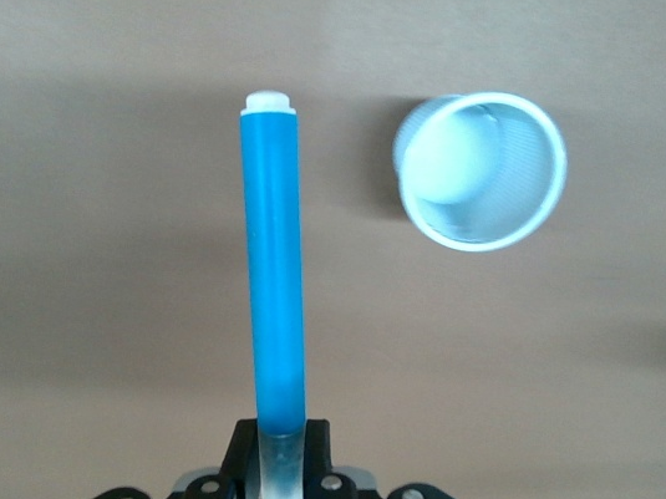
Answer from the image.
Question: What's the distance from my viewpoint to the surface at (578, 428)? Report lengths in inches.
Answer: around 18in

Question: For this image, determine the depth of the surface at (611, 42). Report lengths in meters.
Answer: around 0.34m

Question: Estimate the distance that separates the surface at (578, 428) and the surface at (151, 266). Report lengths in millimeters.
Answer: around 415mm

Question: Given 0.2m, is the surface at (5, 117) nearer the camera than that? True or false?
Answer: false

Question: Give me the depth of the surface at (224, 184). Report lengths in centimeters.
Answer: around 37cm

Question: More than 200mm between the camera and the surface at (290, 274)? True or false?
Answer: false

